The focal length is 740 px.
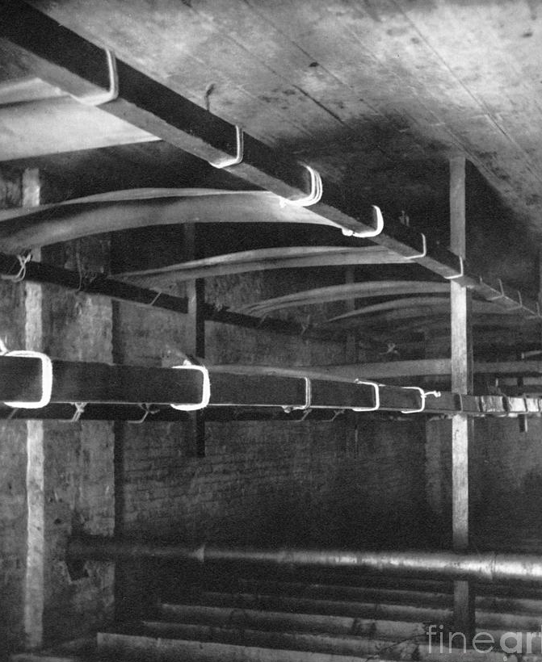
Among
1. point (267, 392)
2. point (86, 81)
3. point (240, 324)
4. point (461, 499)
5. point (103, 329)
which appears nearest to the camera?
point (86, 81)

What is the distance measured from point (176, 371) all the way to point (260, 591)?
2779 mm

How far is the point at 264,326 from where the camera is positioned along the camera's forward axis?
5.62m

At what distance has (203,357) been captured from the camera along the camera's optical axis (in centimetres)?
449

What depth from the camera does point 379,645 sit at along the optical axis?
3.36 meters

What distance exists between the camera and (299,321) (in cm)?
617

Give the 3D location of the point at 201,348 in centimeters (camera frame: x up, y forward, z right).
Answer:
(-10, 432, -41)

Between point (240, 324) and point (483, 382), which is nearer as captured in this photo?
point (240, 324)

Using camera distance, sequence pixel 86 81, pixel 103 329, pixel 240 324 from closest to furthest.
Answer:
pixel 86 81 < pixel 103 329 < pixel 240 324

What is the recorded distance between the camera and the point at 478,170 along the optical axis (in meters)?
3.74

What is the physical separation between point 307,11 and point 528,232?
3.15 metres

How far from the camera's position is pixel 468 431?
3.59 meters

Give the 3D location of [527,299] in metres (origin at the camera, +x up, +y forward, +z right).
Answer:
(0.17, 4.09, 1.42)

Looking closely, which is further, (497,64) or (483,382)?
(483,382)

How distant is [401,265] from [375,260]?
3.02 metres

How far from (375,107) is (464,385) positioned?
1.44 meters

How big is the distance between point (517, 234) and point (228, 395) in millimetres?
3326

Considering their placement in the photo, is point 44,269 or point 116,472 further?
point 116,472

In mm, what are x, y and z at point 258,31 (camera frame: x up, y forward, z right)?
(961, 2395, -41)

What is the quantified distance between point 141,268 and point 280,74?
210cm

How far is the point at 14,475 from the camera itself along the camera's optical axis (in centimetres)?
370

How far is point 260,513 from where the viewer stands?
5.71 metres

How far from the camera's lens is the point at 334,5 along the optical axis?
222cm
